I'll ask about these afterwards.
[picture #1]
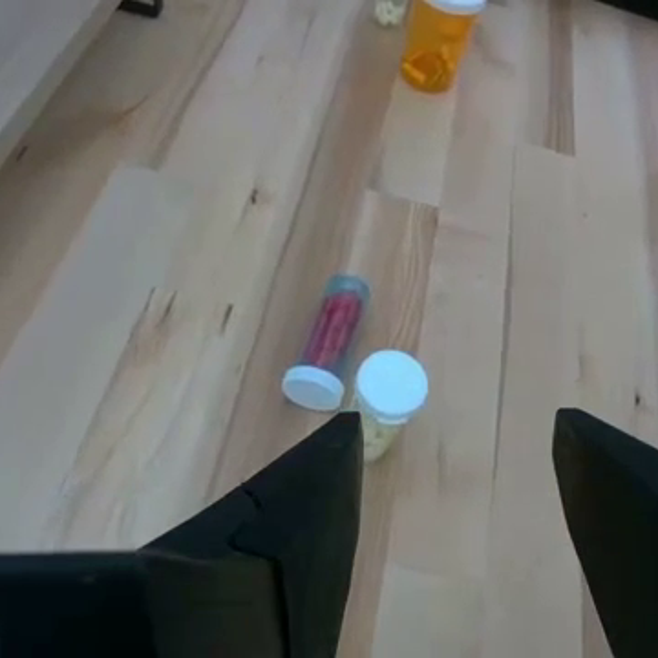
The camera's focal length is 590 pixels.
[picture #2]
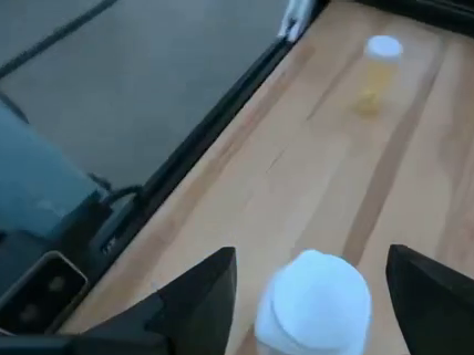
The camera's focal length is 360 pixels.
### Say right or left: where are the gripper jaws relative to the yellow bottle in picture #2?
Left

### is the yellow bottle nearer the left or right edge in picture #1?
Right

